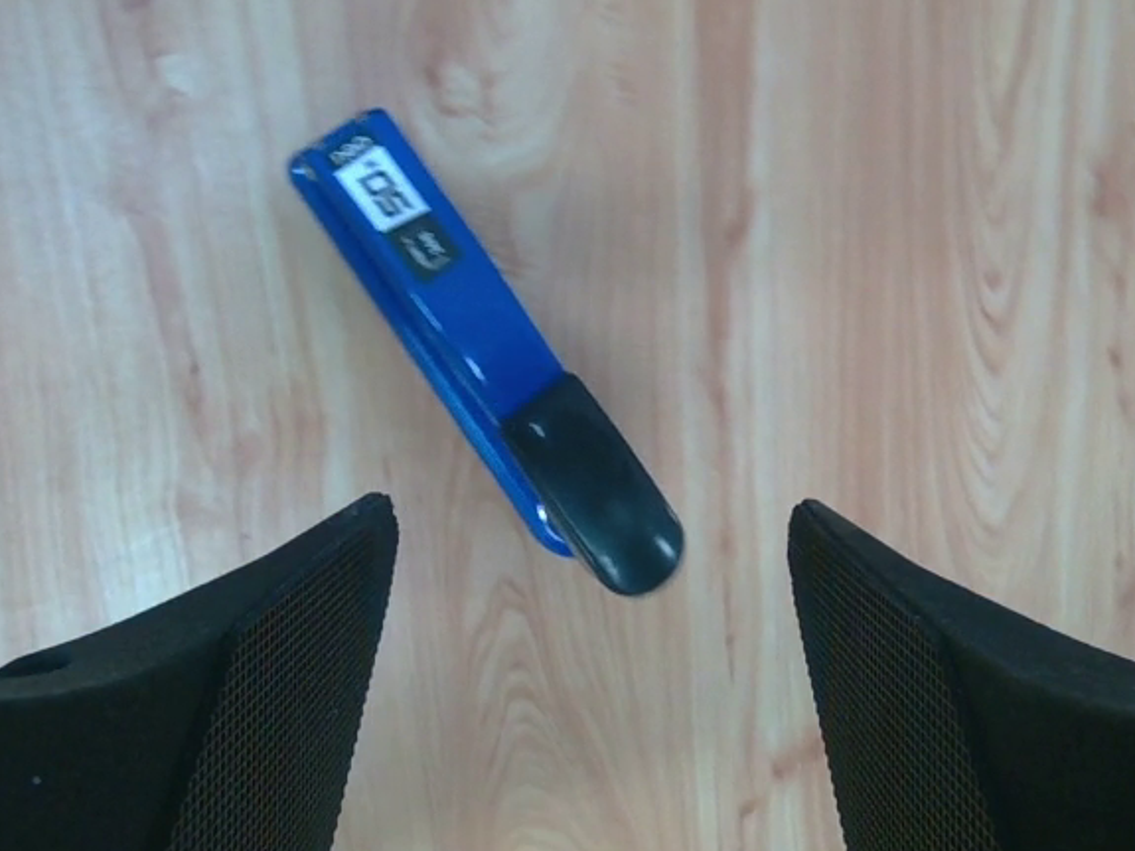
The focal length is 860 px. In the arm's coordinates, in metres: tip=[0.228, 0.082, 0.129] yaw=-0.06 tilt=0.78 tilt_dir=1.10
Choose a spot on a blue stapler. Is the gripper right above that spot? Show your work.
Blue stapler: pixel (579, 486)
Spot straight below the gripper: (452, 411)
Gap right in the image ≈ 0.022 m
Gap up in the image ≈ -0.013 m
Image right, in the arm's axes = (cos(yaw), sin(yaw)) = (cos(-0.06), sin(-0.06)) = (0.998, -0.060)
Image up, in the arm's axes = (-sin(yaw), cos(yaw)) = (0.060, 0.998)
Move = gap right * image right + gap up * image up = 0.022 * (0.998, -0.060) + (-0.013) * (0.060, 0.998) = (0.021, -0.014) m
New position = tip + move = (0.228, 0.082) + (0.021, -0.014) = (0.249, 0.068) m
Distance to move = sqrt(0.021^2 + (-0.014)^2) = 0.025 m
Lined up (within 0.02 m)? 0.025 >= 0.02, so no
